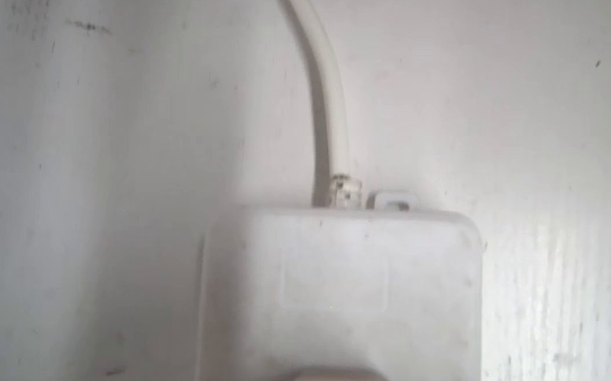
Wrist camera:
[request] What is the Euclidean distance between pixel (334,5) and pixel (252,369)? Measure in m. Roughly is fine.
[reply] Approximately 0.12 m.
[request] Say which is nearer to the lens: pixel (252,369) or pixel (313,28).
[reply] Pixel (252,369).
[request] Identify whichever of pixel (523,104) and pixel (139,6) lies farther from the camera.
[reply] Pixel (139,6).
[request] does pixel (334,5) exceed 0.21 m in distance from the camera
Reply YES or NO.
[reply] NO.
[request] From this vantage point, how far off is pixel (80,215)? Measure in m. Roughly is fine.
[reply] Approximately 0.16 m.
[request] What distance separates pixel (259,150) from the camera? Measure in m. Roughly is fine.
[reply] Approximately 0.15 m.
